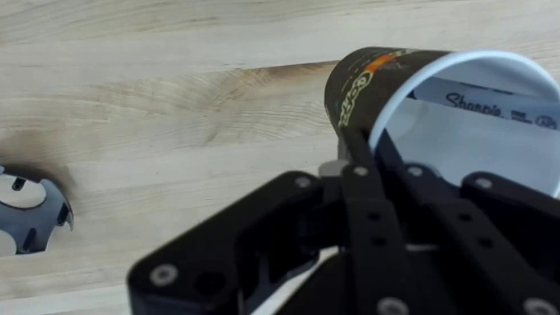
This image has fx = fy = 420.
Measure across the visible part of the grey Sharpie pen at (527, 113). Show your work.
Real size ≈ 1.1 cm
Edges: (526, 123), (531, 96)
Size in the image = √((531 - 526)² + (123 - 96)²) = 27 px
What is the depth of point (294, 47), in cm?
36.1
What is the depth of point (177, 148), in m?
0.413
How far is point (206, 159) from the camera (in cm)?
42.5
